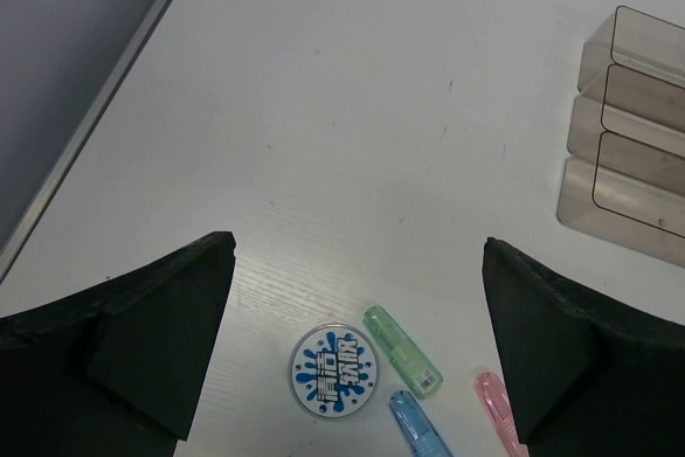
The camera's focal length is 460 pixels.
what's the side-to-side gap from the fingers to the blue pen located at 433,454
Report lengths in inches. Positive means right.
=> +2.1
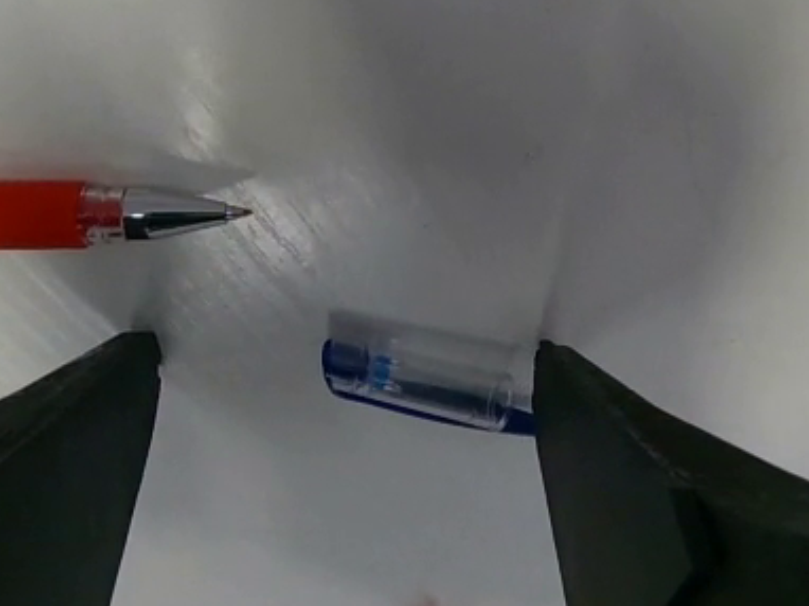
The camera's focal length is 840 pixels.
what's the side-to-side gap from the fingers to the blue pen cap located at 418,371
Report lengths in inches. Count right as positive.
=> +0.6
